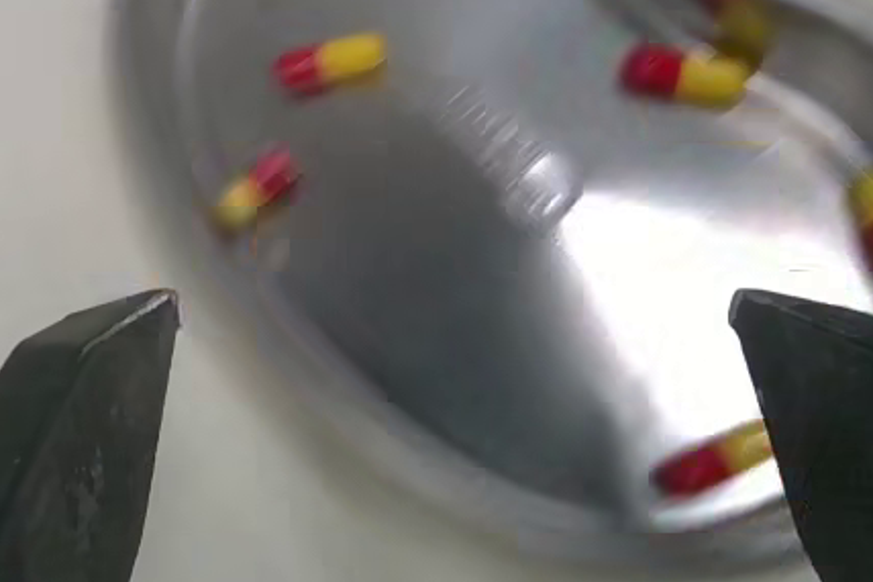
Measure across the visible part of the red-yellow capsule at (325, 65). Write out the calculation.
Actual span: about 2.3 cm
Edge pixels: (277, 78), (384, 51)
Span in the image = sqrt((384 - 277)^2 + (78 - 51)^2) = 110 px
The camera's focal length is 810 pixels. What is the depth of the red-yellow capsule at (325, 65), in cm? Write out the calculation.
Distance from the camera = focal length * actual span / span in the image = 810 * 2.3 / 110 = 16.9 cm
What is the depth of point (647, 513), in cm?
13.2
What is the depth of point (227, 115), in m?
0.166
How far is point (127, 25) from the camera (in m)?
0.159
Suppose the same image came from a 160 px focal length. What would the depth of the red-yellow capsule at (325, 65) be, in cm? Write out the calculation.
Distance from the camera = focal length * actual span / span in the image = 160 * 2.3 / 110 = 3.3 cm
